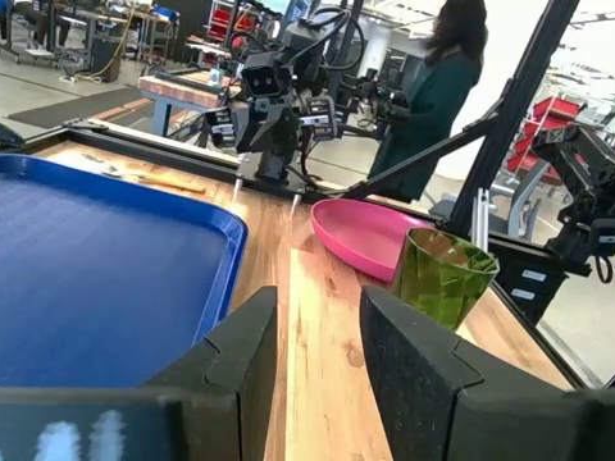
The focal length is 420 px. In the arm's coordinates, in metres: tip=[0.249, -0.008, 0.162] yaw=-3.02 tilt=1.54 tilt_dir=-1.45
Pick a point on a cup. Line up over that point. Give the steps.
Cup: pixel (446, 270)
Where the gripper would land: below the picture
Offset right in the picture ~ 0.153 m
Offset up in the picture ~ 0.235 m
Picture right, in the arm's axes = (cos(yaw), sin(yaw)) = (cos(-3.02), sin(-3.02)) = (-0.993, -0.121)
Picture up, in the arm's axes = (-sin(yaw), cos(yaw)) = (0.121, -0.993)
Move = offset right * picture right + offset up * picture up = 0.153 * (-0.993, -0.121) + 0.235 * (0.121, -0.993) = (-0.123, -0.252) m
New position = tip + move = (0.249, -0.008) + (-0.123, -0.252) = (0.126, -0.260) m
Distance to move = sqrt((-0.123)**2 + (-0.252)**2) = 0.280 m
Lined up to begin with (within 0.02 m)? 0.280 >= 0.02, so no
